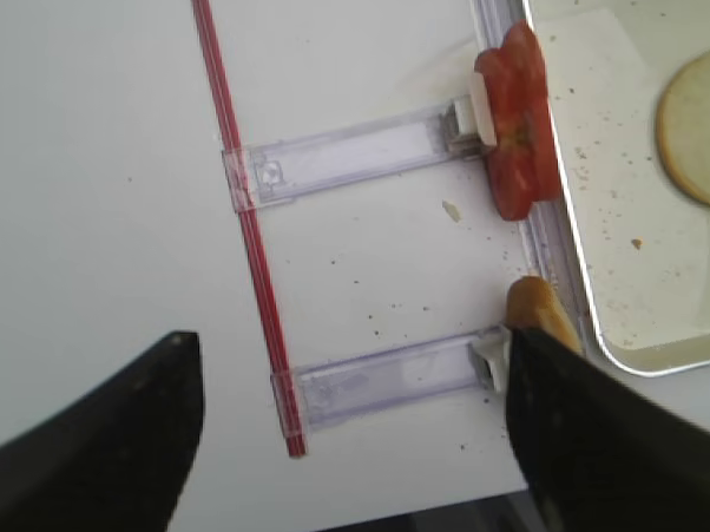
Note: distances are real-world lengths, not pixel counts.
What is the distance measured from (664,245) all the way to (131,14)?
348 mm

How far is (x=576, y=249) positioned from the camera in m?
0.333

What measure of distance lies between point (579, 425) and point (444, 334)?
0.265 m

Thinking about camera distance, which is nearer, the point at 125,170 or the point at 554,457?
the point at 554,457

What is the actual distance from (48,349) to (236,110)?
7.37 inches

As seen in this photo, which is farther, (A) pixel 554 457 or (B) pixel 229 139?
(B) pixel 229 139

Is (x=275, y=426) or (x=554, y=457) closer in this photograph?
(x=554, y=457)

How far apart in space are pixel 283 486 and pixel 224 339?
97mm

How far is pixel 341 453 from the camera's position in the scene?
360 mm

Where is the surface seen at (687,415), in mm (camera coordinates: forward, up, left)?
(352, -89, -197)

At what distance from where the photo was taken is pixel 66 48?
0.349 meters

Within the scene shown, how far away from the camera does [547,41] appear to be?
1.110 ft

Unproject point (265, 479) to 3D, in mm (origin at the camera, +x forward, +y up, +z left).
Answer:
(362, -130, 54)

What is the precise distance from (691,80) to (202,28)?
0.288 m

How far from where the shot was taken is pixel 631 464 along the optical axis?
0.242 feet

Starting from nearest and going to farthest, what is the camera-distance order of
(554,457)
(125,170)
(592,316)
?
(554,457) < (592,316) < (125,170)

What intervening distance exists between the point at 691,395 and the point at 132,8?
40.8 cm

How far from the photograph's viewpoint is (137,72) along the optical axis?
1.144ft

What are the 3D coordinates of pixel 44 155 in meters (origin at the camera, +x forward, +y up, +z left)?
(0.354, 0.068, 0.191)

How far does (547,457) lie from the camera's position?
10.2 centimetres

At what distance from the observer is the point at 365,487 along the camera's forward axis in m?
0.361

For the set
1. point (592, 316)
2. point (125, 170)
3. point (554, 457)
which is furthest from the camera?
point (125, 170)

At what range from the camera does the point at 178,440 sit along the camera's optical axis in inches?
4.24
